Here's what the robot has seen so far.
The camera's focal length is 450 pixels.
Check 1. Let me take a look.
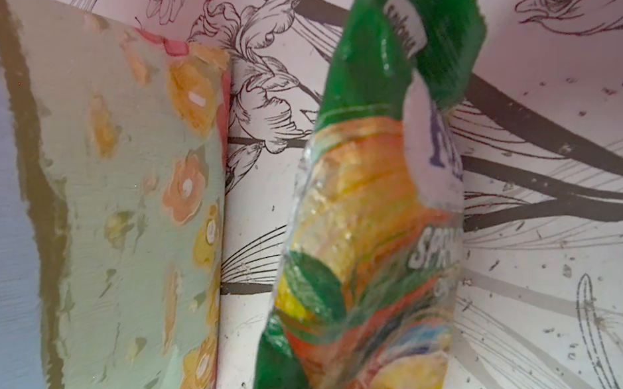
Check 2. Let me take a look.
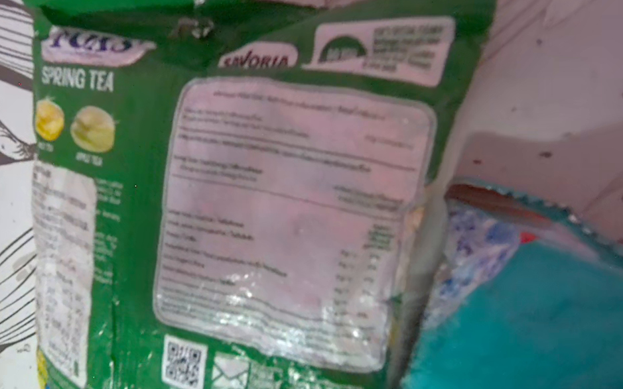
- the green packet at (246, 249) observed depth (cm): 10.5
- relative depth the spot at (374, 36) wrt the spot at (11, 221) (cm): -7.1
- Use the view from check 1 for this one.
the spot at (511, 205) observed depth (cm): 19.6
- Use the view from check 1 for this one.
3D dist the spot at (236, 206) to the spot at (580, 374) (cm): 18.4
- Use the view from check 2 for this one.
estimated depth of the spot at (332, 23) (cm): 10.2
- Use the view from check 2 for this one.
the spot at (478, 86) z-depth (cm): 11.4
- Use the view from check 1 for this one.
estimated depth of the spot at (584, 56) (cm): 18.5
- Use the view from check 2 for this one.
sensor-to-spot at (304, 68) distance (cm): 10.0
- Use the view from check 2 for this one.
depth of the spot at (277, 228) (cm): 10.3
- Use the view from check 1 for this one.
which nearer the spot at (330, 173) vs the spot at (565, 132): spot at (330, 173)
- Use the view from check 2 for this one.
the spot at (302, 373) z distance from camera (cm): 10.3
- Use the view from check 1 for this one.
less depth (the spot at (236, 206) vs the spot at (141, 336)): spot at (141, 336)
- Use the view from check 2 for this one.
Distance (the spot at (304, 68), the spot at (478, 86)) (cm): 4.3
